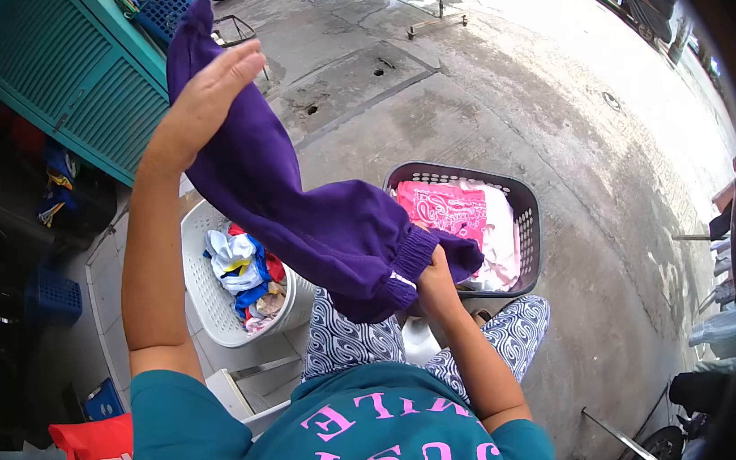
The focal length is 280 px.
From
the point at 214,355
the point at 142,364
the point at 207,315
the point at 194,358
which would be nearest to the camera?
the point at 142,364

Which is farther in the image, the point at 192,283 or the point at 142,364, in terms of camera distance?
the point at 192,283

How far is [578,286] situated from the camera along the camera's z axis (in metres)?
0.93

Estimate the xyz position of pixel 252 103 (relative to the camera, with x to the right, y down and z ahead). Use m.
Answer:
(-0.107, -0.123, 0.228)

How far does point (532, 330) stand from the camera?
0.47 metres

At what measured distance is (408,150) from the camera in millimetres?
1209

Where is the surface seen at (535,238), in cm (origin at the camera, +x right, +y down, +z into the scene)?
(44.5, 1.7, 63.3)

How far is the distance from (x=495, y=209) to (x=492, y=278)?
0.586 ft

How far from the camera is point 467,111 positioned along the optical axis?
128.3cm

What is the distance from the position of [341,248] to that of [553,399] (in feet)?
3.67

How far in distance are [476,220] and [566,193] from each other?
830 millimetres

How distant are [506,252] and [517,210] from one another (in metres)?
0.15

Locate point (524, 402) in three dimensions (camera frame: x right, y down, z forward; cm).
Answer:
(23.0, 23.4, 28.3)

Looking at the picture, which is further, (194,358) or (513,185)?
(513,185)

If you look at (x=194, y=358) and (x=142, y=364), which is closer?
(x=142, y=364)

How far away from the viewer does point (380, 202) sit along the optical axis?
0.29m

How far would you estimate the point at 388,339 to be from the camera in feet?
1.63

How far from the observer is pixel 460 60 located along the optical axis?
1463 millimetres

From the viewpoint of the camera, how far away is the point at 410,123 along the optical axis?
4.113 feet

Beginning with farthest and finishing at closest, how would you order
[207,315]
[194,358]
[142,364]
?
1. [207,315]
2. [194,358]
3. [142,364]

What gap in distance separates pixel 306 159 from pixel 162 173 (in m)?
1.11

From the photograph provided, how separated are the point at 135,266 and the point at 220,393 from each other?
0.45m

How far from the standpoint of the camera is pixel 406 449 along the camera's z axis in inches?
7.77
